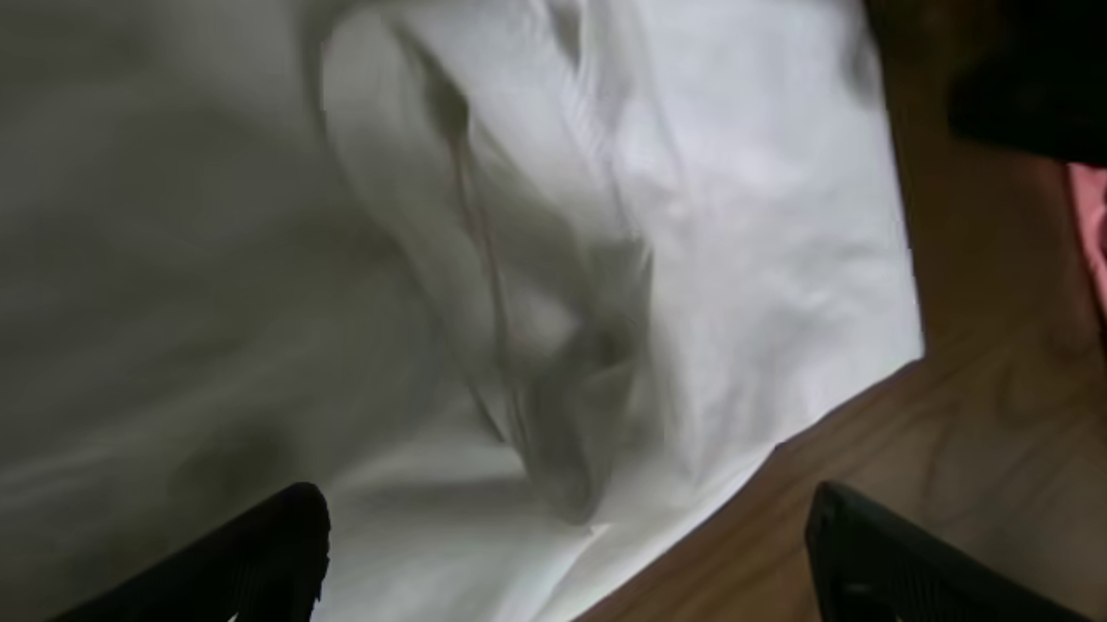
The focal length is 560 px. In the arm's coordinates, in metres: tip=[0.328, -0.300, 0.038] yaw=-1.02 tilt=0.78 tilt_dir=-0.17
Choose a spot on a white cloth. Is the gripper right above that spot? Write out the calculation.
White cloth: pixel (386, 387)
Where the gripper would land: (458, 473)
Error right in the picture ≈ -0.017 m
Error up in the picture ≈ 0.020 m
Picture right, in the arm's axes = (cos(yaw), sin(yaw)) = (cos(-1.02), sin(-1.02)) = (0.523, -0.852)
Picture up, in the arm's axes = (-sin(yaw), cos(yaw)) = (0.852, 0.523)
Move = error right × picture right + error up × picture up = -0.017 × (0.523, -0.852) + 0.020 × (0.852, 0.523) = (0.008, 0.025) m
New position = tip + move = (0.328, -0.300) + (0.008, 0.025) = (0.336, -0.275) m
Length of the move = √(0.008² + 0.025²) = 0.026 m
Lined up (within 0.02 m)? 0.026 ≥ 0.02, so no
